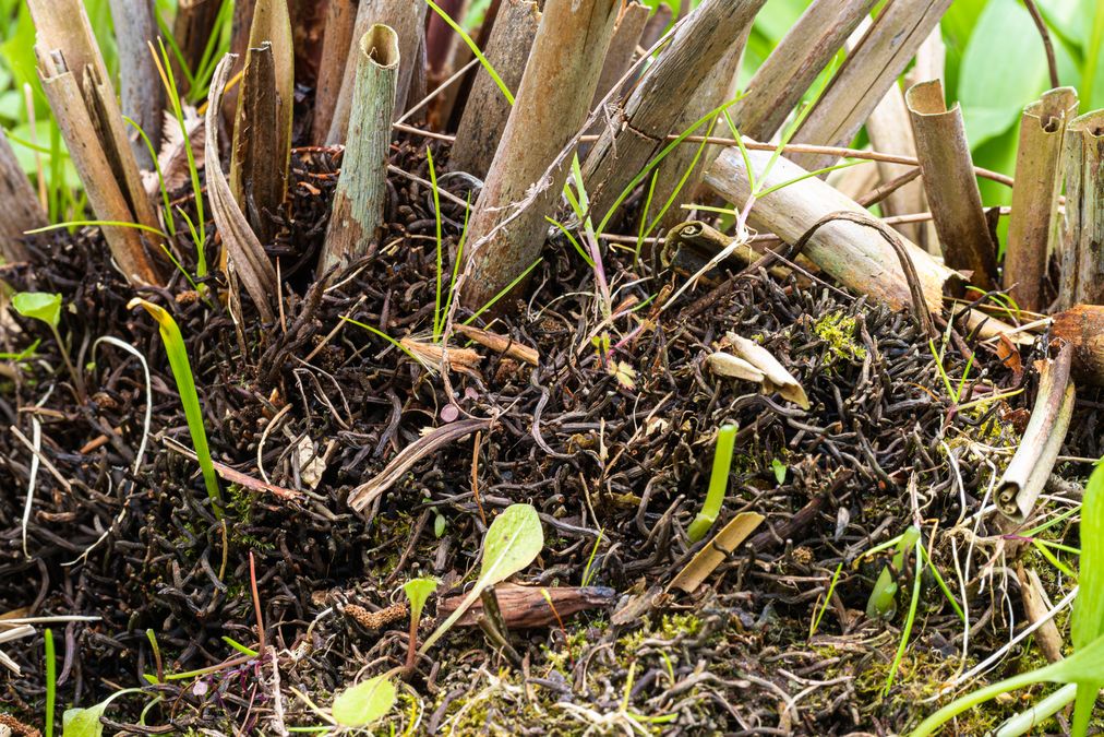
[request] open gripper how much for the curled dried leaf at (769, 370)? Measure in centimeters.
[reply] 0.7 centimeters
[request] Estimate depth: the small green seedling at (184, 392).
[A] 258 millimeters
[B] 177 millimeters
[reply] A
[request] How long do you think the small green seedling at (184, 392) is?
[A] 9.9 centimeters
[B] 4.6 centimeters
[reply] B
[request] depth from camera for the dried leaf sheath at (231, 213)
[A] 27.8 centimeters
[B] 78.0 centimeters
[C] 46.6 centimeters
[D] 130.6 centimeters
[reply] A
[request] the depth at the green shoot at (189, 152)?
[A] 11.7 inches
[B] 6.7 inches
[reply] A
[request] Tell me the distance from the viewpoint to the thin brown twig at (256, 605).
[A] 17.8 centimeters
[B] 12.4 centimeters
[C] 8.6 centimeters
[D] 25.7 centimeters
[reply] D
